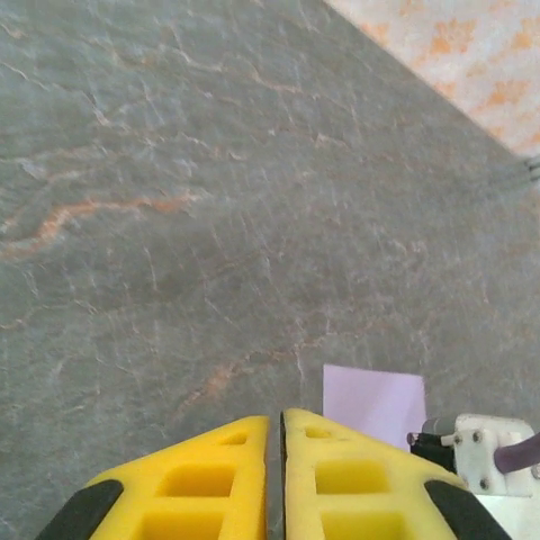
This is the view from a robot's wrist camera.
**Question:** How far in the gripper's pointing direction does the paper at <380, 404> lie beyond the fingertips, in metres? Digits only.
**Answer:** 0.176

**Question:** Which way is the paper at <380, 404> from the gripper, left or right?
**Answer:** right

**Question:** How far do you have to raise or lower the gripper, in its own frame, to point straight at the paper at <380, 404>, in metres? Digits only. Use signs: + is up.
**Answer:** -0.152

